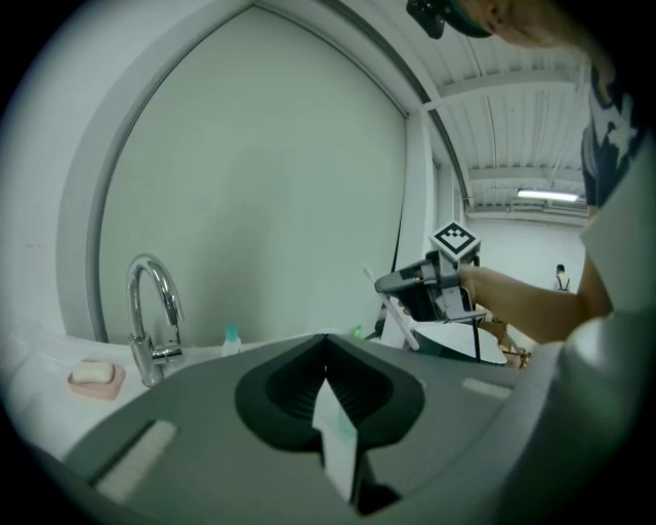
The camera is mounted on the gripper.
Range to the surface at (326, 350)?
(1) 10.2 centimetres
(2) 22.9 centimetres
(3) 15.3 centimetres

1

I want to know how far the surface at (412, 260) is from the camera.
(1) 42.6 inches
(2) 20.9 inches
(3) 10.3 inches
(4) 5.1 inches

1

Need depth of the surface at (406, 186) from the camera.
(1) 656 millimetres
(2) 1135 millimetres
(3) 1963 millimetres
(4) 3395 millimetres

2

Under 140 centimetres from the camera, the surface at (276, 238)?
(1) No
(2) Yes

2

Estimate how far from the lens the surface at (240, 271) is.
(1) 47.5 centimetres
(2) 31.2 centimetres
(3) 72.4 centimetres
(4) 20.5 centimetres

1

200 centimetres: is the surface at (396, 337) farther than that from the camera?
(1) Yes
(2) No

2

